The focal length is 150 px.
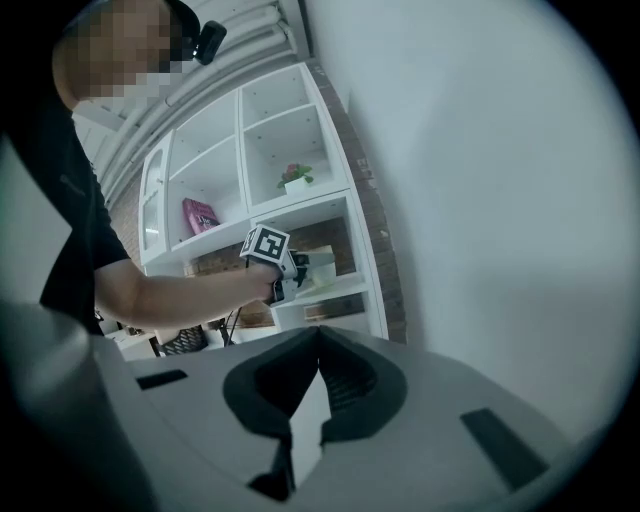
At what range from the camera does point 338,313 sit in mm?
676

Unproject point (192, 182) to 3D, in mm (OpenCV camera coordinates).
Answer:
(-583, -326, 527)

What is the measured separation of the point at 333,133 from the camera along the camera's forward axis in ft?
1.153

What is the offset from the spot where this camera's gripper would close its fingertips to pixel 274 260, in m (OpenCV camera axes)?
(-0.080, -0.041, 0.172)

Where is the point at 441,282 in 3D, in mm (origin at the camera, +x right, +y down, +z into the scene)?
(297, 70, 310)

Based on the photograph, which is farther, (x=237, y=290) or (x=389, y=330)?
(x=389, y=330)

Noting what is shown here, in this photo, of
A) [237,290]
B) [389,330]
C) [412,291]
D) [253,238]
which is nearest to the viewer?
[237,290]

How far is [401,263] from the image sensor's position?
578 mm

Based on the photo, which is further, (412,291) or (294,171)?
(412,291)

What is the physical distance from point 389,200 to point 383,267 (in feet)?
0.960

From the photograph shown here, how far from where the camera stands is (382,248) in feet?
2.137

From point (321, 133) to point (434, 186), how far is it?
17.32 inches

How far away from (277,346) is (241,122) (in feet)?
2.120

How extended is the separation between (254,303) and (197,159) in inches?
27.32

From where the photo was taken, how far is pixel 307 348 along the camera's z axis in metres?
0.091

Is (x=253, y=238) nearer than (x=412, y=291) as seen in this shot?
Yes

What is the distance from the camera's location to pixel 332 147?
361mm

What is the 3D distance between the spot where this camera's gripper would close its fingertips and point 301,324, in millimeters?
494

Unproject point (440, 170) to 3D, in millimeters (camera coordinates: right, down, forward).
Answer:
(230, -161, 223)

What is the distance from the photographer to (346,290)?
368mm

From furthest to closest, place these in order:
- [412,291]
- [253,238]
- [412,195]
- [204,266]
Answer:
[204,266], [412,291], [412,195], [253,238]

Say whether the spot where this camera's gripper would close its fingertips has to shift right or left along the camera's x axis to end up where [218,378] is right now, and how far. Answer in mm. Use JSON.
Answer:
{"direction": "left", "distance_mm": 30}

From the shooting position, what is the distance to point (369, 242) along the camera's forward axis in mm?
349

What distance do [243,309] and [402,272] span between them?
80.1 cm

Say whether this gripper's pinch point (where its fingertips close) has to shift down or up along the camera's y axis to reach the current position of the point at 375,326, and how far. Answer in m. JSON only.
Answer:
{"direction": "down", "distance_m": 0.140}

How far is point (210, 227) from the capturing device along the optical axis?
575mm

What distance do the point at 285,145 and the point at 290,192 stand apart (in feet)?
0.848
